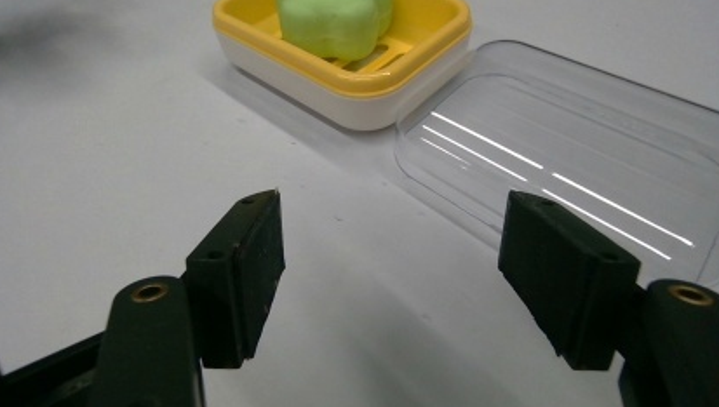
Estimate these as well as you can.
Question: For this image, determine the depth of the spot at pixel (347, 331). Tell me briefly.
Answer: Its depth is about 134 millimeters.

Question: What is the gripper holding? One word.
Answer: Nothing

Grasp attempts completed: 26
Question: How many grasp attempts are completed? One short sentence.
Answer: 26 grasp attempts are completed.

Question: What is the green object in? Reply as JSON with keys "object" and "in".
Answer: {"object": "green object", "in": "yellow and white dish"}

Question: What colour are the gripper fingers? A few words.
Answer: Black

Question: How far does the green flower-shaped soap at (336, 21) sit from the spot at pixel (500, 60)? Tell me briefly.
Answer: Looks like 101 millimeters.

